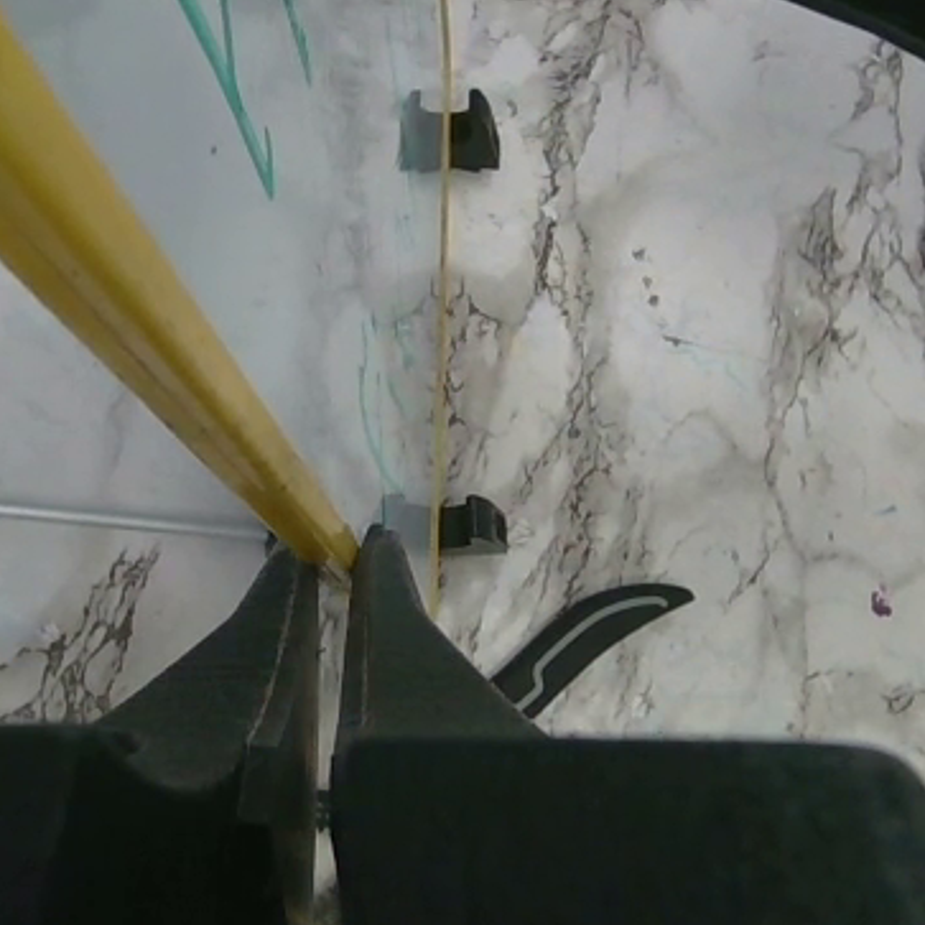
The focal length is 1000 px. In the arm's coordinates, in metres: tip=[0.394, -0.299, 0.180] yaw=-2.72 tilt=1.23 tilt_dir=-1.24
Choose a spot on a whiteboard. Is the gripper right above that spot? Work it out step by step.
Whiteboard: at (235, 75)
Going straight down, the gripper lands at: (236, 674)
Error right in the picture ~ -0.024 m
Error up in the picture ~ 0.037 m
Picture right, in the arm's axes = (cos(yaw), sin(yaw)) = (cos(-2.72), sin(-2.72)) = (-0.912, -0.409)
Picture up, in the arm's axes = (-sin(yaw), cos(yaw)) = (0.409, -0.912)
Move = error right * picture right + error up * picture up = -0.024 * (-0.912, -0.409) + 0.037 * (0.409, -0.912) = (0.037, -0.024) m
Goal = tip + move = (0.394, -0.299) + (0.037, -0.024) = (0.431, -0.323) m
Distance to move = sqrt(0.037**2 + (-0.024)**2) = 0.044 m
Lined up (within 0.02 m)? 0.044 >= 0.02, so no
